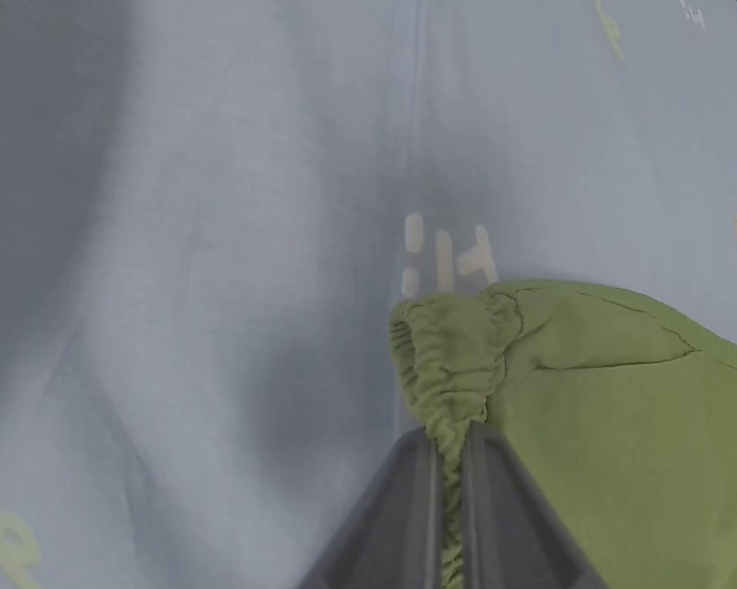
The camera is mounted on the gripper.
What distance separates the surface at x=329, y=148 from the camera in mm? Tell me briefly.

I'd say 146 mm.

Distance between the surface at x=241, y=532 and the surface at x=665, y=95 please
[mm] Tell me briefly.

approx 368 mm

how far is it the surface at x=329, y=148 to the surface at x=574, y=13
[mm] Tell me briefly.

198 mm

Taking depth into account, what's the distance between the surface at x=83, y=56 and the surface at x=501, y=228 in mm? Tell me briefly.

About 176 mm apart.

